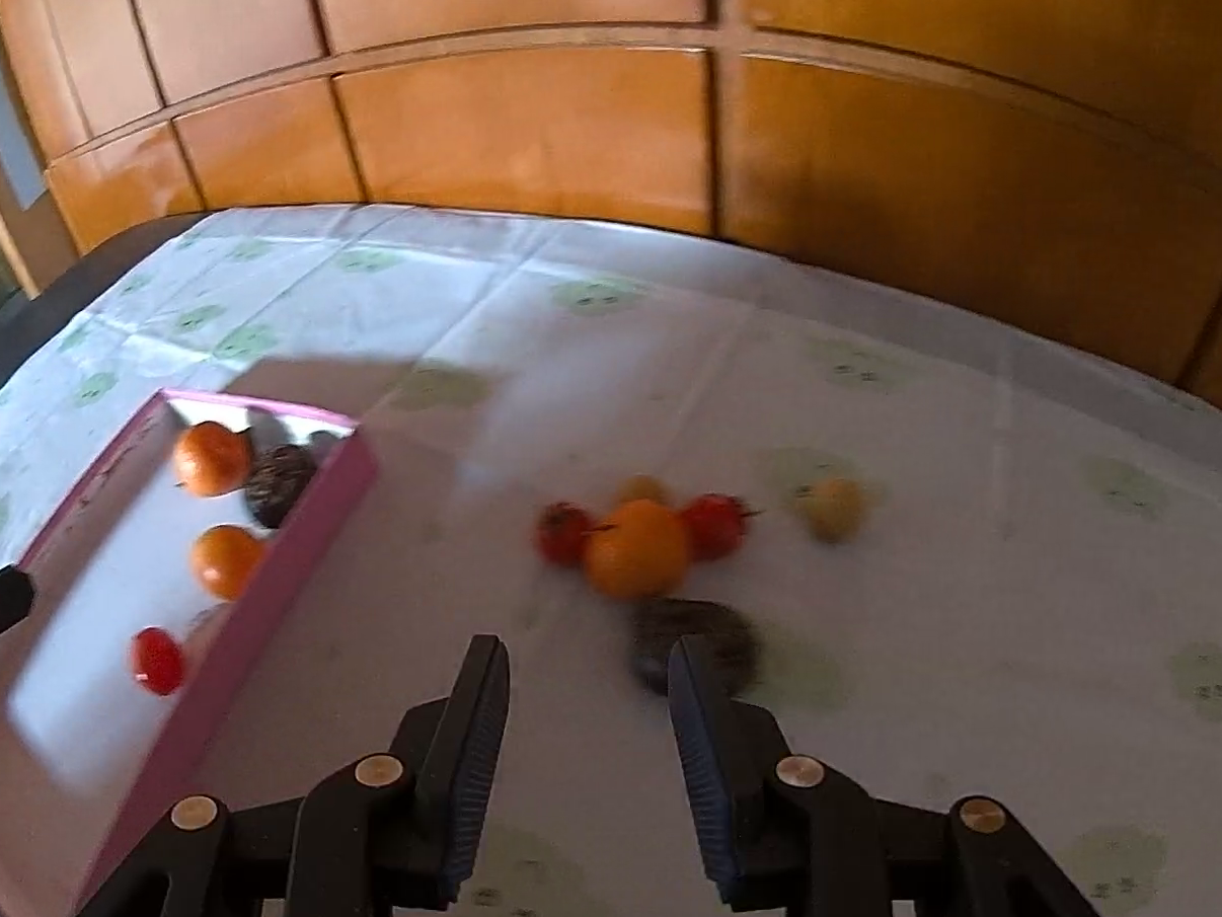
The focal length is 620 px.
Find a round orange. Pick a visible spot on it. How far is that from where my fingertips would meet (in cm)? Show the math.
Where the fingertips would meet: at (592, 659), depth ≈ 12.9 cm
Round orange: at (637, 554), depth ≈ 22.8 cm
Ahead = object depth - fingertip depth = 22.8 - 12.9 = 9.9 cm
Right of the fingertips ≈ 1.7 cm
Down from the fingertips ≈ -1.2 cm
Straight-line distance = √(ahead² + right² + down²) = √(9.9² + 1.7² + (-1.2)²) = 10.1 cm
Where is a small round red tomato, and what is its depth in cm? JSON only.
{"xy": [153, 655], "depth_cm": 21.3}
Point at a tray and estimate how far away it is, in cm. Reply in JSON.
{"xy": [85, 737], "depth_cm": 20.9}
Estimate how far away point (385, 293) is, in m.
0.419
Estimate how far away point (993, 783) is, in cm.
17.8
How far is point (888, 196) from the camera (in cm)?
34.5
